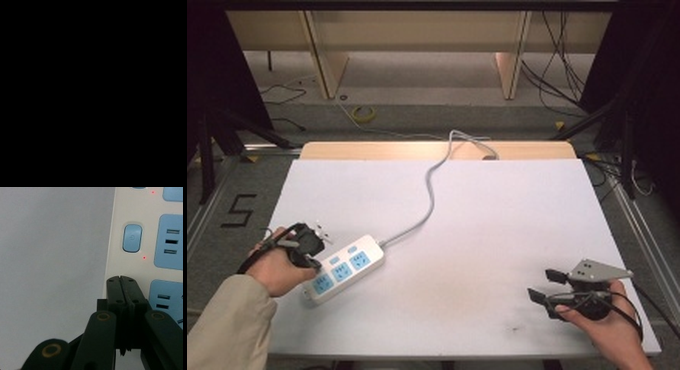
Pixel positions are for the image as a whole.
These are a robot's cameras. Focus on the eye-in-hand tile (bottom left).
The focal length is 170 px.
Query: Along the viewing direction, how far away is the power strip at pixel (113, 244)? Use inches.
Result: About 4.4 in
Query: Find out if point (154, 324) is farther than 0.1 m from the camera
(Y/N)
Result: N
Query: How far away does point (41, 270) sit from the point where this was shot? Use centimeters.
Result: About 16.3 cm
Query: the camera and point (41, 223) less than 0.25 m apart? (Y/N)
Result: Y
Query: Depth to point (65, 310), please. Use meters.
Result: About 0.157 m
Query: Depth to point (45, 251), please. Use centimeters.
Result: About 16.1 cm
